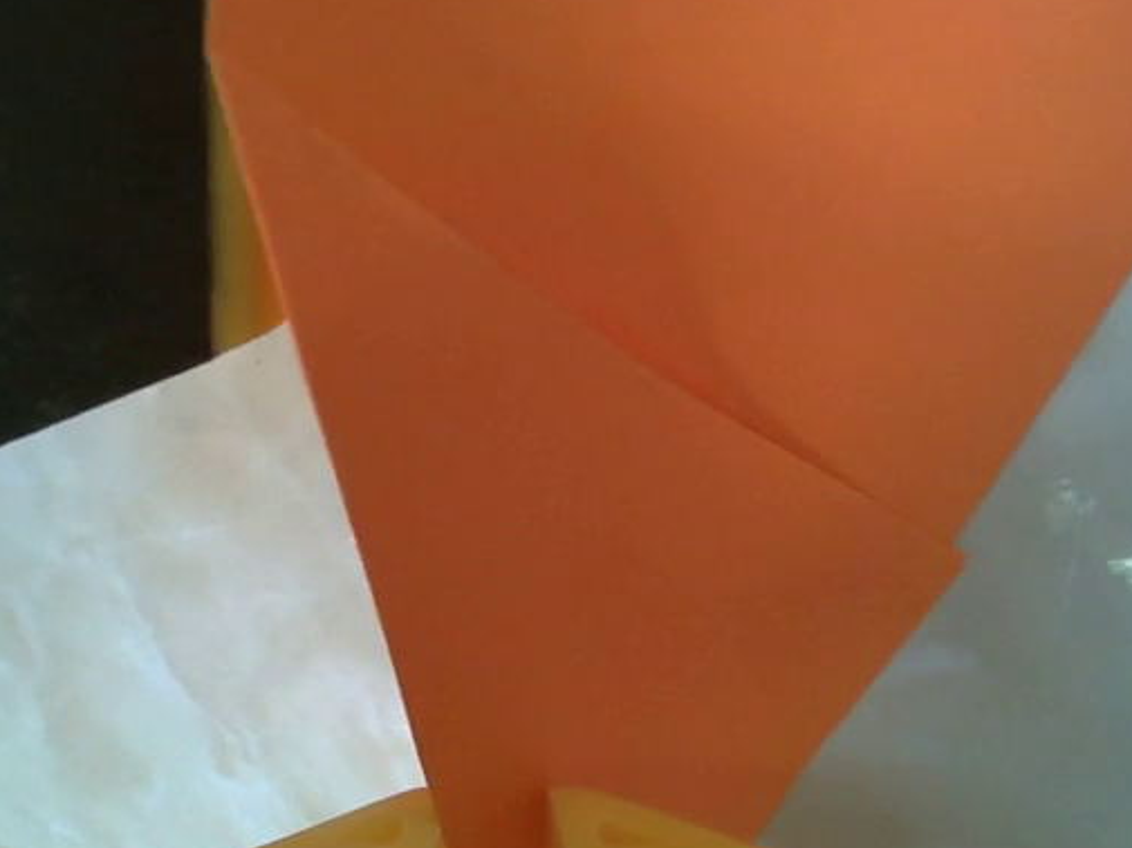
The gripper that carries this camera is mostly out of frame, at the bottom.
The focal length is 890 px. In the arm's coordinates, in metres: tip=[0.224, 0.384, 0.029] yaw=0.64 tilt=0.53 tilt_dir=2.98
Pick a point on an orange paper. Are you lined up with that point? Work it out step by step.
Orange paper: at (693, 263)
Going straight down, the gripper lands at: (504, 829)
Gap right in the image ≈ 0.018 m
Gap up in the image ≈ 0.059 m
Image right, in the arm's axes = (cos(yaw), sin(yaw)) = (cos(0.64), sin(0.64)) = (0.802, 0.597)
Image up, in the arm's axes = (-sin(yaw), cos(yaw)) = (-0.597, 0.802)
Move = gap right · image right + gap up · image up = 0.018 · (0.802, 0.597) + 0.059 · (-0.597, 0.802) = (-0.021, 0.058) m
Target = tip + move = (0.224, 0.384) + (-0.021, 0.058) = (0.203, 0.442) m
Distance to move = √((-0.021)² + 0.058²) = 0.062 m
Lined up (within 0.02 m)? 0.062 ≥ 0.02, so no
